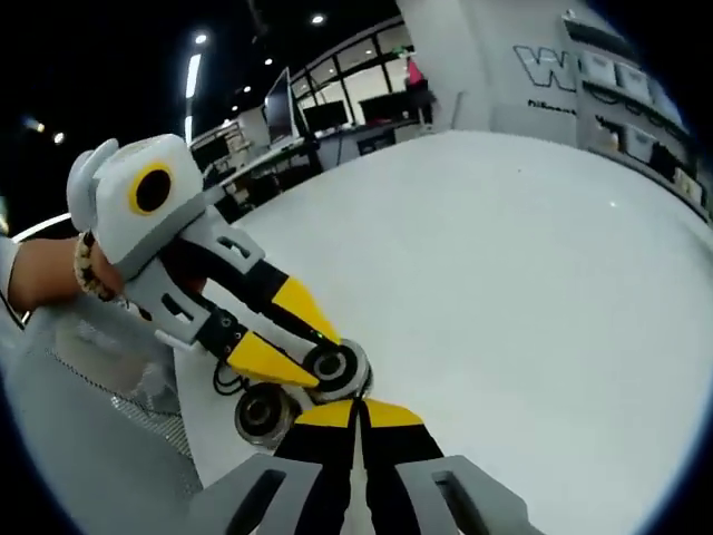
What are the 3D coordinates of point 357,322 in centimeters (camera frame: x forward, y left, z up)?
(17.5, 0.2, -3.0)

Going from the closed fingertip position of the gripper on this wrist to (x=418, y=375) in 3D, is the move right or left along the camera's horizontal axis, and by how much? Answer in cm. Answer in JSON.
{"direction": "right", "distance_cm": 3.1}

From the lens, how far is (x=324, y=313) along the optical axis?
0.627 feet

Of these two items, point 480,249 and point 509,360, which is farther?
point 480,249

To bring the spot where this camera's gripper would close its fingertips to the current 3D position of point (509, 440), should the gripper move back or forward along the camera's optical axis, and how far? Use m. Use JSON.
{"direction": "back", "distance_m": 0.043}

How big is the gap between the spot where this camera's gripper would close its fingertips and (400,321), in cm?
5.8

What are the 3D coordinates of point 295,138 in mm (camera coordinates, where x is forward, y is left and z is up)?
(548, 177, 400)

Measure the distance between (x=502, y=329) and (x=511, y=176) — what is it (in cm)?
33.5

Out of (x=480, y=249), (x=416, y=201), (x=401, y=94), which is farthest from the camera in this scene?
(x=401, y=94)

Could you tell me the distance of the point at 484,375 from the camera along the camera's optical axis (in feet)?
0.382

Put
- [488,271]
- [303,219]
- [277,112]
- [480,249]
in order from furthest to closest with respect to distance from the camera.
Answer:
[277,112] → [303,219] → [480,249] → [488,271]

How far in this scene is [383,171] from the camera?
1.542 feet

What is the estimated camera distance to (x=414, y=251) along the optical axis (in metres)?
0.223

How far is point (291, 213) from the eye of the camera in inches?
16.02

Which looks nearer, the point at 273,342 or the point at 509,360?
the point at 509,360

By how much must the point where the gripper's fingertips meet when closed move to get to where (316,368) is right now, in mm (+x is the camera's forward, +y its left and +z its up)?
(2, 28, 13)

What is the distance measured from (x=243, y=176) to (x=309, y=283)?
19.89 inches

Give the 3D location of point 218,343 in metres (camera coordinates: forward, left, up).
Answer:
(0.103, 0.072, -0.031)

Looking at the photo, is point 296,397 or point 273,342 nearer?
point 296,397

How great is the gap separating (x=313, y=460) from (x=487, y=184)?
395 mm

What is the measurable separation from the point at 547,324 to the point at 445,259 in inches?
4.26

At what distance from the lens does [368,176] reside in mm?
464

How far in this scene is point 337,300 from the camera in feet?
0.652

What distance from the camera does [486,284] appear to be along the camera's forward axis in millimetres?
167

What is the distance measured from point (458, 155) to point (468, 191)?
251 mm

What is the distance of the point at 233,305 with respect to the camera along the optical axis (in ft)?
0.774

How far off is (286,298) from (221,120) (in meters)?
5.848
